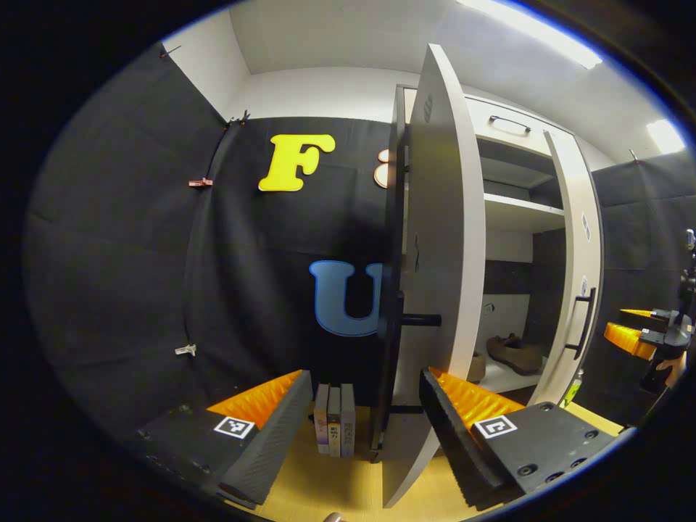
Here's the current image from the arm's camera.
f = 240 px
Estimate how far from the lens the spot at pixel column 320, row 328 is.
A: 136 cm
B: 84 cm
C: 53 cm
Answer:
B: 84 cm
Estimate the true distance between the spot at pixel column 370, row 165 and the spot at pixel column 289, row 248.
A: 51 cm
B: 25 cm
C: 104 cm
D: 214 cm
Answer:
A: 51 cm
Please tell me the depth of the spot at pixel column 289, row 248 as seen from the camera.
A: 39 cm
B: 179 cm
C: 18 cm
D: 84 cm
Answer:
D: 84 cm
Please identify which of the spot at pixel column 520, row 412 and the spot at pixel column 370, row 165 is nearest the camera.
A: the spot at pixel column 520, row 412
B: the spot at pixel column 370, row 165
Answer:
A: the spot at pixel column 520, row 412
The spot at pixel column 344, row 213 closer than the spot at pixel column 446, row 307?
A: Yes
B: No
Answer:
B: No
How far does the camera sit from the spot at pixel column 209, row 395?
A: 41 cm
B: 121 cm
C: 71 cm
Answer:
C: 71 cm
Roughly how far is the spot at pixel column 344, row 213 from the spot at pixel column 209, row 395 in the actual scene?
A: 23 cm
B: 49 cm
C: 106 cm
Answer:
C: 106 cm
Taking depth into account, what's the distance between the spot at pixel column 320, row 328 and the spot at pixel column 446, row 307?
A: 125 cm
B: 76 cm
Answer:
B: 76 cm
